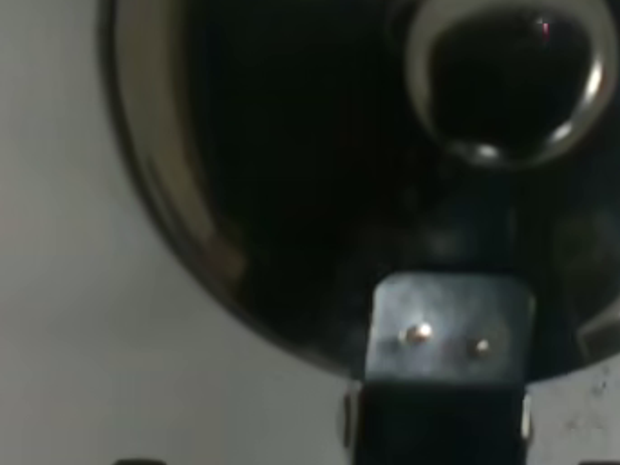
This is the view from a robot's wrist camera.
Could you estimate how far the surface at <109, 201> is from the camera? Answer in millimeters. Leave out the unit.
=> 211
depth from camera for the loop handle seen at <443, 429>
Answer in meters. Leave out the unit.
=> 0.114
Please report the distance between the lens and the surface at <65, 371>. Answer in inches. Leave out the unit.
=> 8.5
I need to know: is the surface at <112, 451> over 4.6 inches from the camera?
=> Yes.
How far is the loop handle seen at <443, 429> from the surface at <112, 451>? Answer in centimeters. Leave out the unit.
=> 12.1
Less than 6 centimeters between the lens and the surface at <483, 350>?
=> No.
